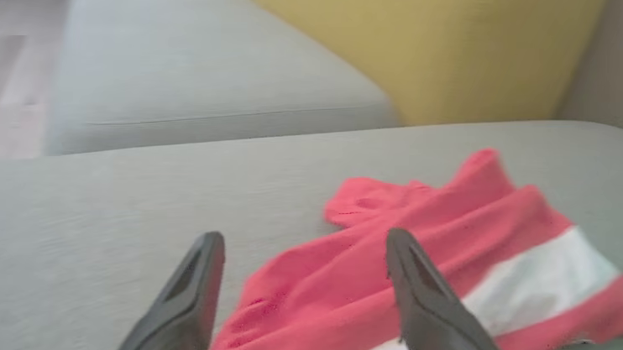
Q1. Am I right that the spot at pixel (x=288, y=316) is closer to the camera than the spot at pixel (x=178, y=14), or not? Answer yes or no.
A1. yes

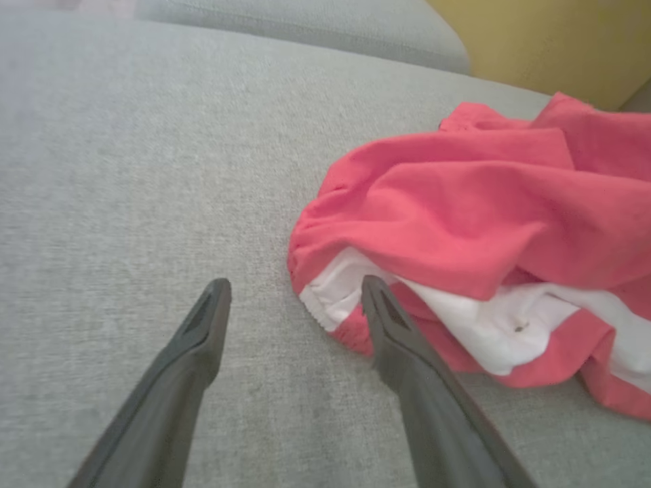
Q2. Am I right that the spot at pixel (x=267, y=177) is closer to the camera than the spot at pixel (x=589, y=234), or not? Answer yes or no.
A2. no

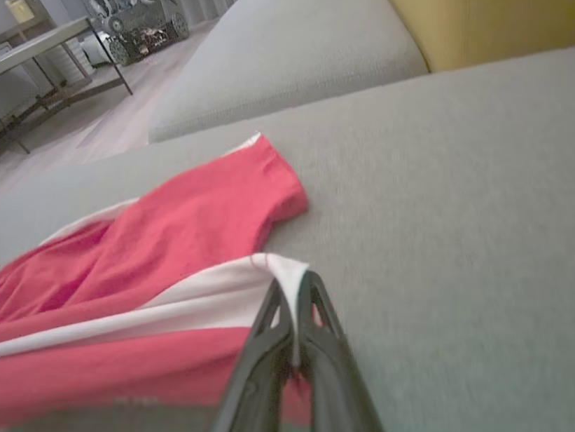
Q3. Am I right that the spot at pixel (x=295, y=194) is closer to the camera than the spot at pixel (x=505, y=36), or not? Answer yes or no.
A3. yes

